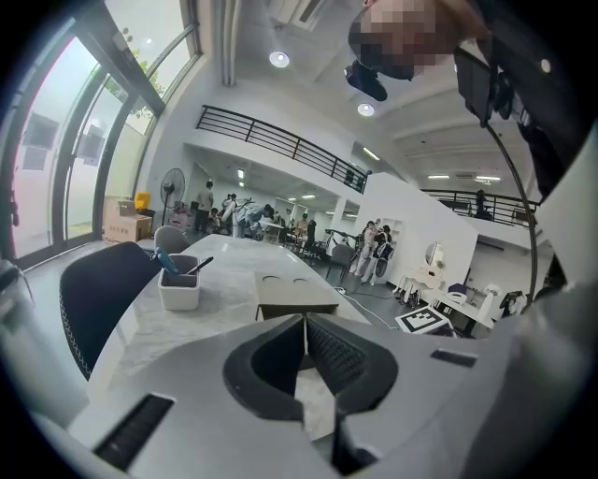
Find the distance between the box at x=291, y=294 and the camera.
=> 0.39 m.
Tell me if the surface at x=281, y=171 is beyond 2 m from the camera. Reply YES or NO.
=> YES.
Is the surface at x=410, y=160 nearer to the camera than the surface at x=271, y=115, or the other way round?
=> The surface at x=271, y=115.
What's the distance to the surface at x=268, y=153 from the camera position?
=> 3.55 m.
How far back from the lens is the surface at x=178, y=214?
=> 2.83 m.
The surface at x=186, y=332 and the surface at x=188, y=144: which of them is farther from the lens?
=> The surface at x=188, y=144.
